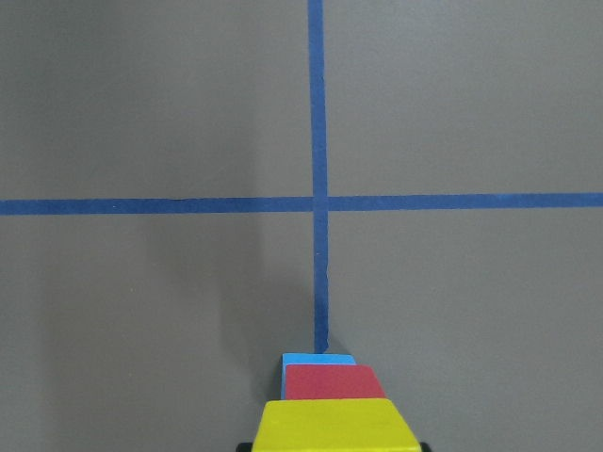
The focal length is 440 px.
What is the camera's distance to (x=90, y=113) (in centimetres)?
28.6

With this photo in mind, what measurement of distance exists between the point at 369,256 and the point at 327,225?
3.6 cm

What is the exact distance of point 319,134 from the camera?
0.964 feet

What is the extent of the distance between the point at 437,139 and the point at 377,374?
16.8 centimetres

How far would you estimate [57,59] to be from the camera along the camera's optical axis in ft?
0.93

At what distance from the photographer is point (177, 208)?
29.3 centimetres

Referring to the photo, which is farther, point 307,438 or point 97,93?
point 97,93

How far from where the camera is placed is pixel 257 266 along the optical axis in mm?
298

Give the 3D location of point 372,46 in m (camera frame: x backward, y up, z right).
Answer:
(-0.291, 0.121, 0.047)

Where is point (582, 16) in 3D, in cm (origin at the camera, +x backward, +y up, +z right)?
(-29.6, 14.5, 19.2)

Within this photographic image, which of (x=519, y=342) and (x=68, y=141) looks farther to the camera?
(x=519, y=342)

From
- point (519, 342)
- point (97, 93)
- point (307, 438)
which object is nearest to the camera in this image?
point (307, 438)

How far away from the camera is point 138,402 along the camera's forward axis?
11.81 inches

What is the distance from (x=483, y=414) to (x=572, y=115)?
219mm

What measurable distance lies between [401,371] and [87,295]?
0.728ft

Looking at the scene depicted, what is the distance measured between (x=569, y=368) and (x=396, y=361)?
0.13m

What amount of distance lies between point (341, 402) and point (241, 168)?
171mm

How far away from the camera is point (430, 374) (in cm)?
30.8

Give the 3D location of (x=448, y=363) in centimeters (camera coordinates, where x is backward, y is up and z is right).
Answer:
(-30.8, -9.5, 10.3)

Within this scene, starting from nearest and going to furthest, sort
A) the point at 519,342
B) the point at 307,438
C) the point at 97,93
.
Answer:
the point at 307,438 → the point at 97,93 → the point at 519,342

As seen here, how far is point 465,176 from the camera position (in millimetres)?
300

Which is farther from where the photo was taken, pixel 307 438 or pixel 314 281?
pixel 314 281

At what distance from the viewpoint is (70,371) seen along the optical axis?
296 mm
